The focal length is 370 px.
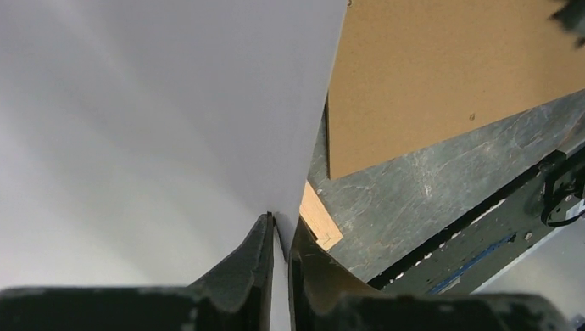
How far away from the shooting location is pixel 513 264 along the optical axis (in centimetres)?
42.6

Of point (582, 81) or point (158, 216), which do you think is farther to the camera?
point (582, 81)

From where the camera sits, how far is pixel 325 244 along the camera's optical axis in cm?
24.4

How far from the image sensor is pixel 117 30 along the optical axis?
0.504 feet

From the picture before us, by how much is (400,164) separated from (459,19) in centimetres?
10.1

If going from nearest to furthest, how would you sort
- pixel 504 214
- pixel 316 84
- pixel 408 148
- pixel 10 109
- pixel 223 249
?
pixel 10 109, pixel 316 84, pixel 223 249, pixel 408 148, pixel 504 214

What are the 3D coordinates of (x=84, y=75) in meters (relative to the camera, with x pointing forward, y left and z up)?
(0.156, 0.090, 0.038)

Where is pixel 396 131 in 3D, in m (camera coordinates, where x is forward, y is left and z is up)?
(0.244, -0.068, 0.022)

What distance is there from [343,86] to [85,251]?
0.167m

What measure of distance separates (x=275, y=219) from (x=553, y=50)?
0.257m

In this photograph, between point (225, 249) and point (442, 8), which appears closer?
point (442, 8)

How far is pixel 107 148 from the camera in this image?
0.174 m

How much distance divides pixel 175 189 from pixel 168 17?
0.087 m

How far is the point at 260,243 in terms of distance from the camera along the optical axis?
10.8 cm

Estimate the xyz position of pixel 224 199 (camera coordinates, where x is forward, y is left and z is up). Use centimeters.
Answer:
(21.4, 4.0, -2.0)

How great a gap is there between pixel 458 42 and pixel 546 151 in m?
0.195

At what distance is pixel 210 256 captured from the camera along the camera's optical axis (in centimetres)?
22.9

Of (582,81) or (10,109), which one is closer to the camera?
(10,109)

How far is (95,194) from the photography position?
0.595 feet

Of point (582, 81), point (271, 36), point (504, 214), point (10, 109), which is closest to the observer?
point (10, 109)

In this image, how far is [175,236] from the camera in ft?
0.694

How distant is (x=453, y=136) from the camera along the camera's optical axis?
0.892 feet

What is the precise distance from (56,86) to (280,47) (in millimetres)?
103
